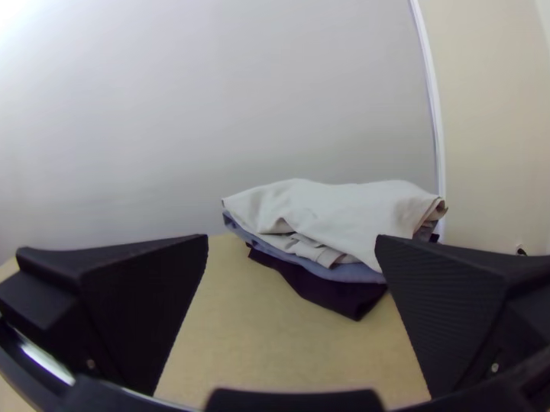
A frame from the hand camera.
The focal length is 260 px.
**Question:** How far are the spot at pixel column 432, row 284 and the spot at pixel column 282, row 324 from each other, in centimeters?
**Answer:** About 24.2 centimeters, straight-line.

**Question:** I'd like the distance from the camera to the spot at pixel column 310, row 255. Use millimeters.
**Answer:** About 317 millimeters.

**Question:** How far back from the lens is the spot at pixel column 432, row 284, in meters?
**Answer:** Somewhere near 0.064 meters.

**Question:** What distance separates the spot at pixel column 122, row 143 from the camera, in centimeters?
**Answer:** Somewhere near 57.9 centimeters.

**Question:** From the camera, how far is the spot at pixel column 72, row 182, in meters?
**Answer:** Roughly 0.593 meters from the viewpoint.

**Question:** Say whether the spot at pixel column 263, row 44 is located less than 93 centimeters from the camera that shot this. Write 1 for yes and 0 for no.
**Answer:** 1

